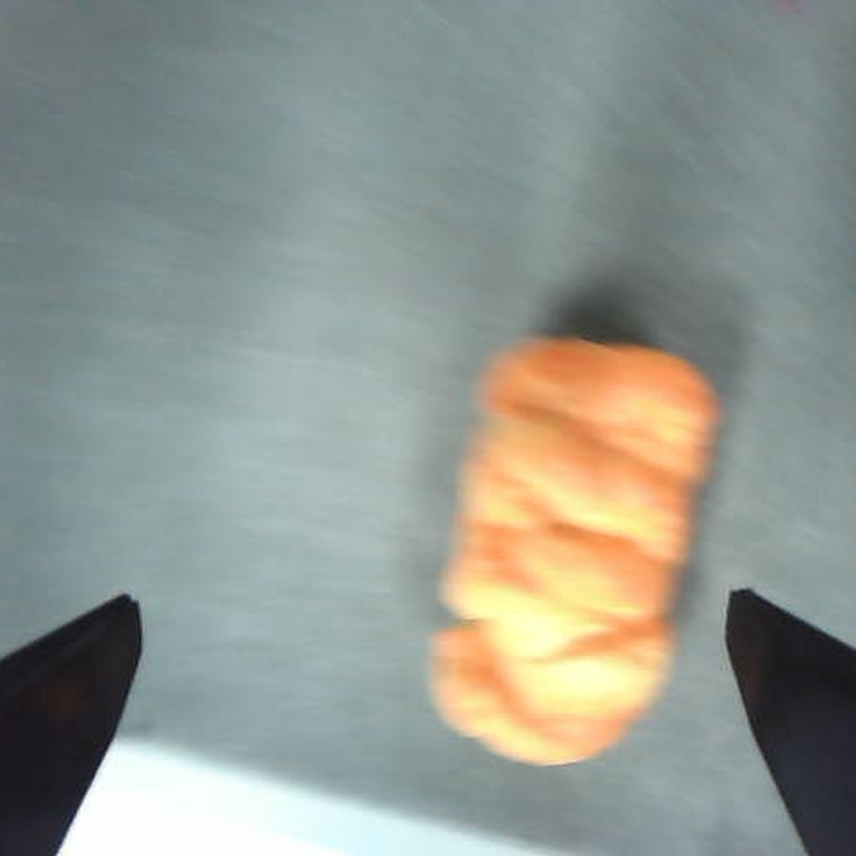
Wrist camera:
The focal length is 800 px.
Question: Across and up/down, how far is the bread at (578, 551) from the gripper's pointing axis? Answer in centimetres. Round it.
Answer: 4 cm right, 3 cm down

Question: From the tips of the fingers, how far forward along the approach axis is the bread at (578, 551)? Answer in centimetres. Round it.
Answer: 7 cm

